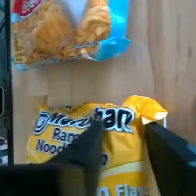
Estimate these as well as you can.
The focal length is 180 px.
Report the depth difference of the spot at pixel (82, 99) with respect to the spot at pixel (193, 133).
0.056 m
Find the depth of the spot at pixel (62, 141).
0.107 m
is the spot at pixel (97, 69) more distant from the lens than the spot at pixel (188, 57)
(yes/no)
yes
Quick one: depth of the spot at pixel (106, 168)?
0.086 m
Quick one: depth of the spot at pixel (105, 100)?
0.127 m
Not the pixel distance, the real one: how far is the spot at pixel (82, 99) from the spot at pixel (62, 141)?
0.045 m
